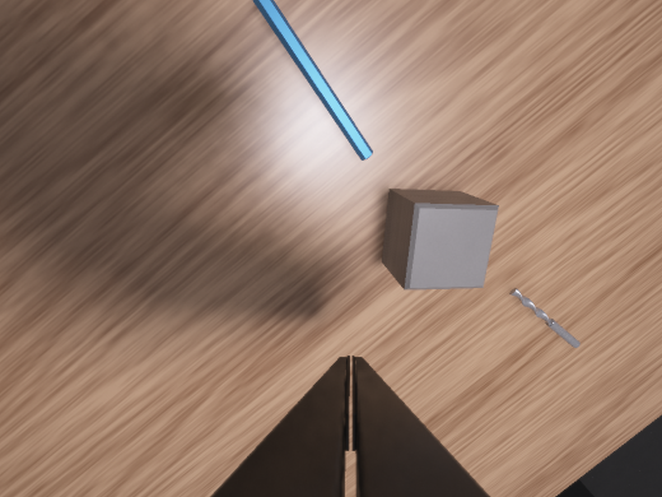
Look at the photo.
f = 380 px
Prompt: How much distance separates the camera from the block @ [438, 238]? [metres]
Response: Roughly 0.131 metres

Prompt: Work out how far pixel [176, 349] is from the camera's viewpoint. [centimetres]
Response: Roughly 16.4 centimetres

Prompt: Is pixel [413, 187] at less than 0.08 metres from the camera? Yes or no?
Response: No

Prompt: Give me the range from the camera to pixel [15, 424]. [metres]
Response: Roughly 0.163 metres

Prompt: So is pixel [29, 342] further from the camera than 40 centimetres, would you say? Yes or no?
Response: No

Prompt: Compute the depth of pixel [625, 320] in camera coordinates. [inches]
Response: Roughly 7.9 inches

